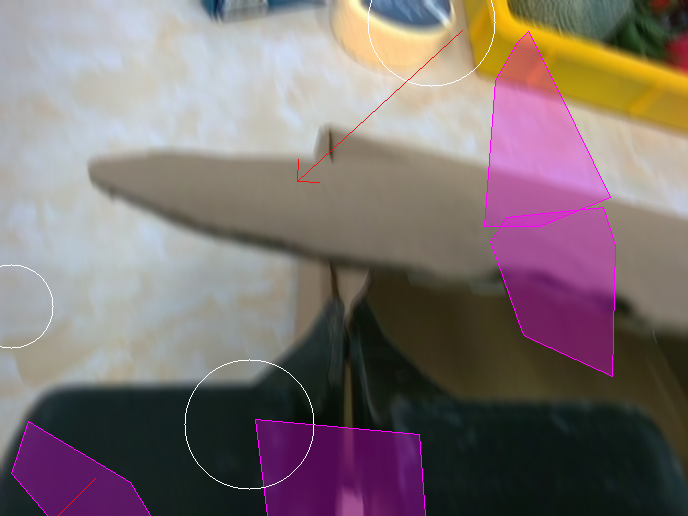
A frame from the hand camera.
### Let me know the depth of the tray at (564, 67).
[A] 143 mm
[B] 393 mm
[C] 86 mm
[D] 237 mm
B

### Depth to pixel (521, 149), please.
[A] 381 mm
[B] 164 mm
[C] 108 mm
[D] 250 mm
A

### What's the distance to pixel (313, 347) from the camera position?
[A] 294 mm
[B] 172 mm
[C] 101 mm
C

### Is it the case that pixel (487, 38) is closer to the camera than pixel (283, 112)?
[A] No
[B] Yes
A

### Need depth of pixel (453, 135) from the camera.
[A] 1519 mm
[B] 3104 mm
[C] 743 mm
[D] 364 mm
D

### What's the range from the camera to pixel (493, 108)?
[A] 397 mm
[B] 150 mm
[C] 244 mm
A

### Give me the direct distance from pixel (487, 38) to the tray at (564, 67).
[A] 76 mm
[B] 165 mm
A

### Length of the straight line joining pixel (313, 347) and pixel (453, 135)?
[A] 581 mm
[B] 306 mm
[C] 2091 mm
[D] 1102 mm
B

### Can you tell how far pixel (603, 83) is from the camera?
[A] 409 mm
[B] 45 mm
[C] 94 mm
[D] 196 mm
A

